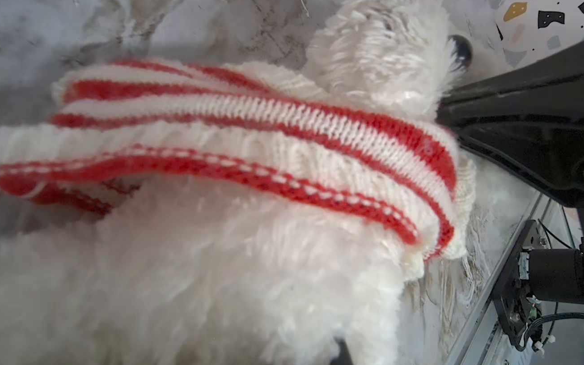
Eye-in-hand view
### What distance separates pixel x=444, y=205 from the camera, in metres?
roughly 0.095 metres

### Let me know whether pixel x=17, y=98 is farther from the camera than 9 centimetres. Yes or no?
yes

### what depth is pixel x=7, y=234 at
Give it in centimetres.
roughly 11.9 centimetres

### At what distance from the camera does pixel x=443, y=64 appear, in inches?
roughly 4.6 inches

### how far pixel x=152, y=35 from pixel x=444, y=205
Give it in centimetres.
roughly 15.7 centimetres

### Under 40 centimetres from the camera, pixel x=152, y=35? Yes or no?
yes

